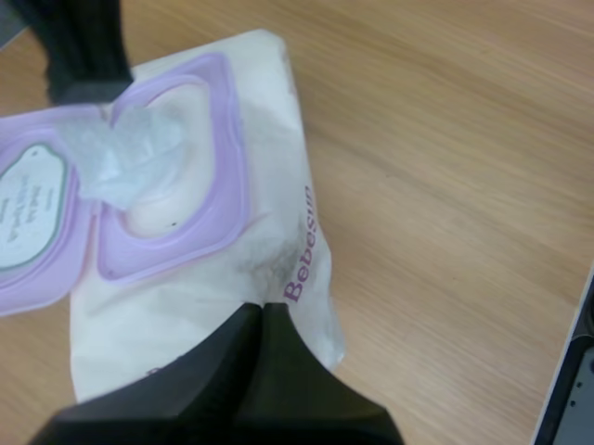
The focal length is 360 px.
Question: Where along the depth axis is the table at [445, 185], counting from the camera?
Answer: 9.6 in

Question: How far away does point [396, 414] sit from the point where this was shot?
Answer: 7.8 in

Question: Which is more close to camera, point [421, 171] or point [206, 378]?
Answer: point [206, 378]

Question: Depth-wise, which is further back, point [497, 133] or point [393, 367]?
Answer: point [497, 133]

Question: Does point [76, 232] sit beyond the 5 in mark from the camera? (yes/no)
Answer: yes

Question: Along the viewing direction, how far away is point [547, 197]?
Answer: 9.5 in

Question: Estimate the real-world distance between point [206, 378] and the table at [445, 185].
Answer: 8.6 in

